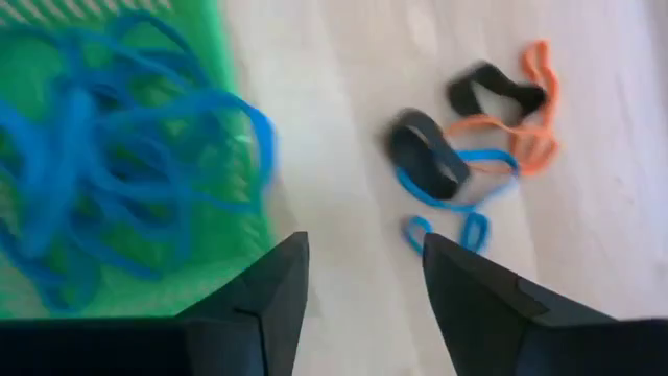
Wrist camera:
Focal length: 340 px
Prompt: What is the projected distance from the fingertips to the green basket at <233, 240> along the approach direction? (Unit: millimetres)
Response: approximately 52 mm

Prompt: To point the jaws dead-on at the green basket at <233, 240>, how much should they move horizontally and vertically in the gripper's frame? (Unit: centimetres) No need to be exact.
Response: 6 cm to the left, 3 cm down

